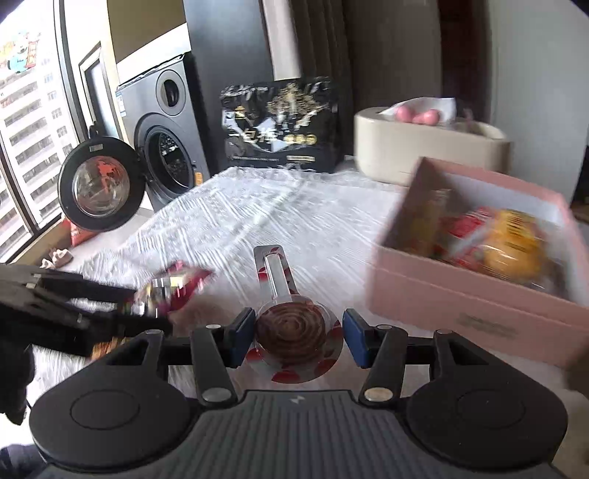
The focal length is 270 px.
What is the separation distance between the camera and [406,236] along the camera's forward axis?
0.23m

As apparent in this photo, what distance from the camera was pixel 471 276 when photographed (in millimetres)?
146

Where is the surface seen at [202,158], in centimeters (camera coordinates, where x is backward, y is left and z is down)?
(-93.9, 35.0, -33.2)

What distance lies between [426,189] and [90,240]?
1943mm

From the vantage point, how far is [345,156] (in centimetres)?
47.8

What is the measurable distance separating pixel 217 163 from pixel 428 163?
0.84 meters

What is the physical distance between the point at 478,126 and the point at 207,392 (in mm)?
472

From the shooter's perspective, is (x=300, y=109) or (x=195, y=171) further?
(x=195, y=171)

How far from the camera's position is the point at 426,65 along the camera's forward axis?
67.2 centimetres

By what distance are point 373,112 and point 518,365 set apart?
386 mm

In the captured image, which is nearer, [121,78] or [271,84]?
[271,84]

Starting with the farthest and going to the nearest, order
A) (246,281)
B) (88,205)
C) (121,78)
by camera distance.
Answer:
(88,205), (121,78), (246,281)

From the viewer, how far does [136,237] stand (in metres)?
0.35

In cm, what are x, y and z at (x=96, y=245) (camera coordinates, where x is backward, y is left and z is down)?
(-140.8, 127.5, -1.6)

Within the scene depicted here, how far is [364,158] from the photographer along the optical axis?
38.4 cm

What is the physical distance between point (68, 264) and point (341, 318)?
1816mm

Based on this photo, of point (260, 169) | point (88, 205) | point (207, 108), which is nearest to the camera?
point (260, 169)

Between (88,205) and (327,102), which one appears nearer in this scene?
(327,102)

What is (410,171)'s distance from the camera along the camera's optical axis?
349 millimetres

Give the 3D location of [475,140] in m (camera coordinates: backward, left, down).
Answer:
(-0.275, -0.226, -0.137)

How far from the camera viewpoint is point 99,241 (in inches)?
56.62

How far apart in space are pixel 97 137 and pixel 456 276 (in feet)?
4.66

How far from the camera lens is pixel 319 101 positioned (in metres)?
0.39
